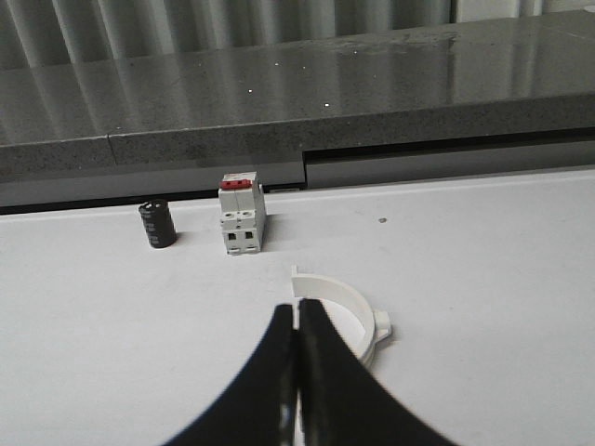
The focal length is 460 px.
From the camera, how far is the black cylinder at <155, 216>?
About 485 mm
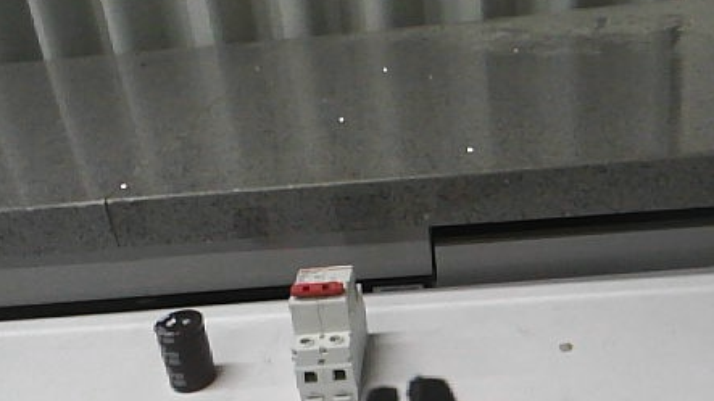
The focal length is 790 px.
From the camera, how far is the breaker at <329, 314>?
About 474 mm
